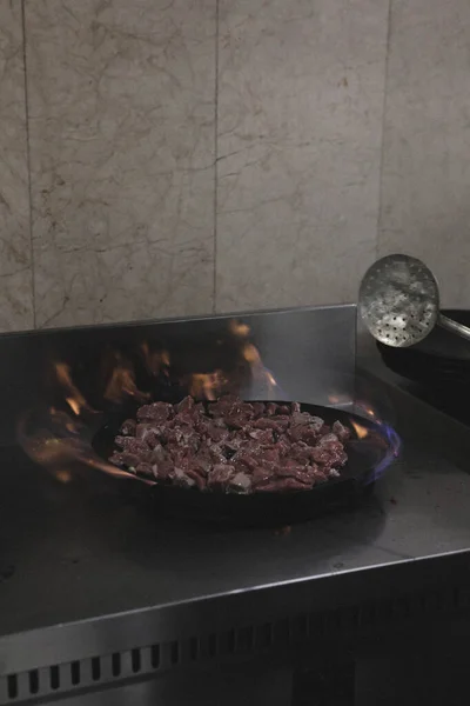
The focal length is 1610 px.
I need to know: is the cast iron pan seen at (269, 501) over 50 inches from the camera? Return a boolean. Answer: true
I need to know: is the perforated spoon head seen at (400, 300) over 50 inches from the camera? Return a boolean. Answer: true
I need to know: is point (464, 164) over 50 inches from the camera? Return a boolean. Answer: true
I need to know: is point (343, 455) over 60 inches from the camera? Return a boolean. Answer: true
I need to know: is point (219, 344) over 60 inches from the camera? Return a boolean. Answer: true
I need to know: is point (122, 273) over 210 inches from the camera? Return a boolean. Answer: false
